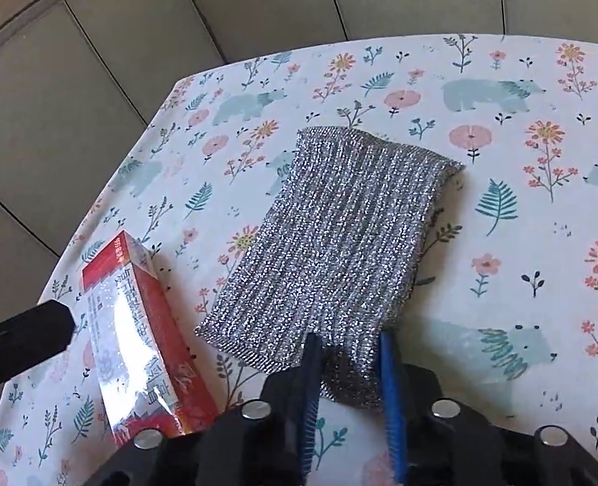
(1) Is it the surface at (x=565, y=185) or the surface at (x=132, y=158) that's closer to the camera?
Solution: Of the surface at (x=565, y=185) and the surface at (x=132, y=158), the camera is closer to the surface at (x=565, y=185).
(2) Is it the surface at (x=179, y=415) or the surface at (x=187, y=290) that's closer to the camera?
Solution: Of the surface at (x=179, y=415) and the surface at (x=187, y=290), the camera is closer to the surface at (x=179, y=415).
(3) Is it the surface at (x=249, y=473) or the surface at (x=266, y=389) that's closer to the camera?
Solution: Of the surface at (x=249, y=473) and the surface at (x=266, y=389), the camera is closer to the surface at (x=249, y=473).
(4) From the camera, how far is the surface at (x=355, y=177)? Roughly is fine.
Solution: Measured from the camera, the surface at (x=355, y=177) is 7 inches away.
